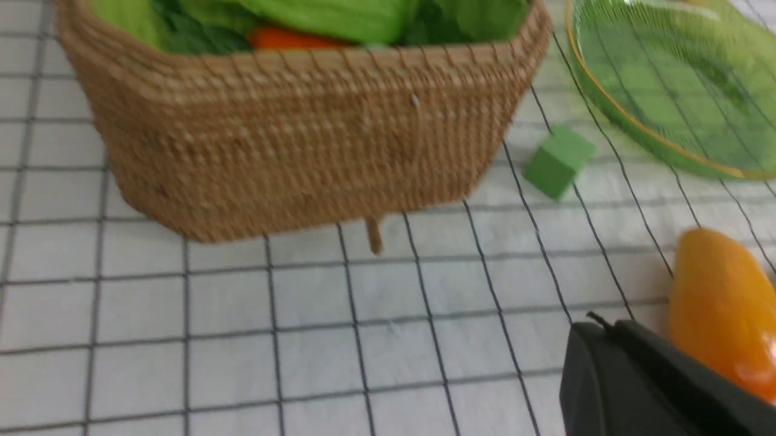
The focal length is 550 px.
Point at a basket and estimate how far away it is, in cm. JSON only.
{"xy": [268, 143], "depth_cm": 29.5}
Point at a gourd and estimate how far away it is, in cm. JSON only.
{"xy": [723, 295], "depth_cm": 34.5}
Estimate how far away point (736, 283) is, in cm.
34.9
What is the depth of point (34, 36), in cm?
42.5
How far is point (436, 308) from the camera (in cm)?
36.3
